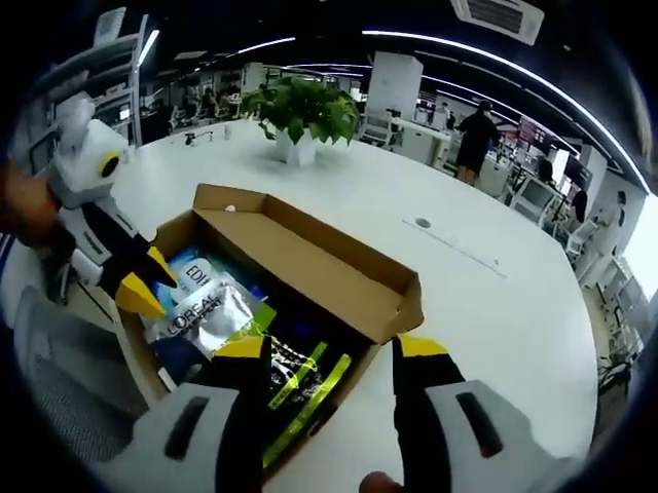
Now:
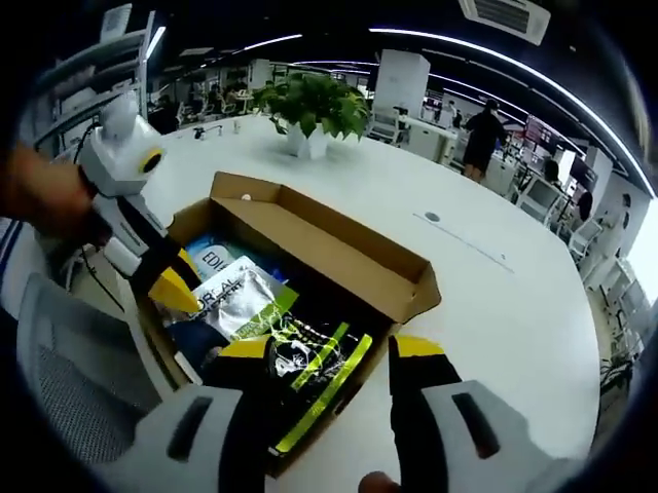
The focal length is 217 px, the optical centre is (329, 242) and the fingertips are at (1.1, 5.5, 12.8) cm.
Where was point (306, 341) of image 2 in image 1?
[284, 360]
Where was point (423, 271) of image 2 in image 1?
[409, 284]
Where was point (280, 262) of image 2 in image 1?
[259, 278]
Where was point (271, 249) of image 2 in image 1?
[251, 264]
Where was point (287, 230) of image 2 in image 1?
[270, 243]
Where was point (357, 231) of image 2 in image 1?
[342, 242]
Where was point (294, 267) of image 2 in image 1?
[273, 284]
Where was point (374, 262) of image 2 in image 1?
[360, 273]
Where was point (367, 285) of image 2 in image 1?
[350, 299]
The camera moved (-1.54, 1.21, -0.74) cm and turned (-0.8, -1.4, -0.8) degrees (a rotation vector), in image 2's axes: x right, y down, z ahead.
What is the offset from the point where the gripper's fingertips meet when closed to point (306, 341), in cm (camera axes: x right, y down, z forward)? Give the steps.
Same point in image 1: (284, 360)
Lens distortion: too large to triangulate
Depth by eye: about 16.3 cm
Right of the camera: about -1.9 cm
Down from the camera: about 8.0 cm
Offset = (right, down, depth) - fingertips = (-1.9, 8.0, 16.3) - (1.1, 5.5, 12.8) = (-3.0, 2.5, 3.5) cm
If I closed now, would that point be between the fingertips? no
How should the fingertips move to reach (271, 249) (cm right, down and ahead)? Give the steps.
Same point in image 1: (251, 264)
Lens distortion: too large to triangulate
Depth by eye: about 22.8 cm
Right of the camera = (x - centre x) * depth / focal length = (271 - 329) * 22.8 / 217 = -6.1 cm
Down from the camera = (y - centre y) * depth / focal length = (249 - 242) * 22.8 / 217 = 0.7 cm
Offset = (right, down, depth) - fingertips = (-6.1, 0.7, 22.8) - (1.1, 5.5, 12.8) = (-7.2, -4.8, 10.0) cm
If I closed now, would that point be between the fingertips? no
